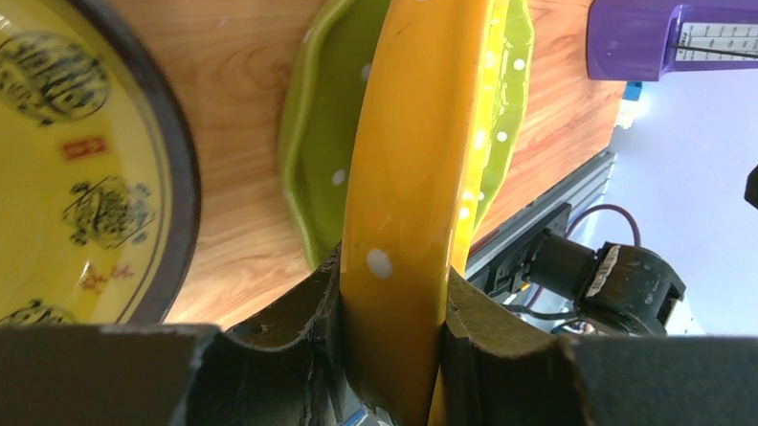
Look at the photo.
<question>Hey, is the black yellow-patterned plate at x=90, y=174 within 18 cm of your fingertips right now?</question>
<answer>Yes.</answer>
